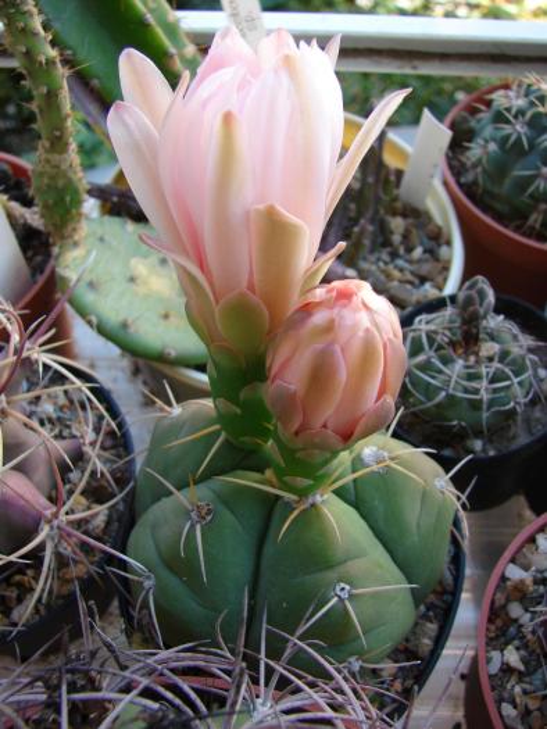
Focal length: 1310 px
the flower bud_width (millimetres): 25
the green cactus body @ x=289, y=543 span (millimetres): 68
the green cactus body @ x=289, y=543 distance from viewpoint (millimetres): 282
